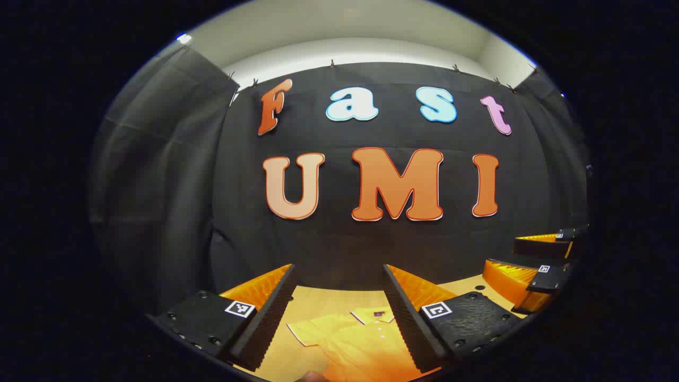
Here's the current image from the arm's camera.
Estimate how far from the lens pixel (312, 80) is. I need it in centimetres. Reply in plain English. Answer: From the viewpoint of this photo, pixel (312, 80) is 61.6 centimetres away.
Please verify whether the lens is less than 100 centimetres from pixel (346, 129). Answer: Yes.
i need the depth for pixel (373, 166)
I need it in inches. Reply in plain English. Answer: The camera is separated from pixel (373, 166) by 22.2 inches.
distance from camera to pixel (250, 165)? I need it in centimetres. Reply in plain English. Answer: The z-distance from the camera to pixel (250, 165) is 67.2 centimetres.
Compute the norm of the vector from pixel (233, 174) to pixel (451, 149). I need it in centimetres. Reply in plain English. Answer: The straight-line distance between pixel (233, 174) and pixel (451, 149) is 92.9 centimetres.
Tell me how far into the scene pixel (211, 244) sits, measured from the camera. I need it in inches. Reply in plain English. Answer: The camera is separated from pixel (211, 244) by 25.7 inches.
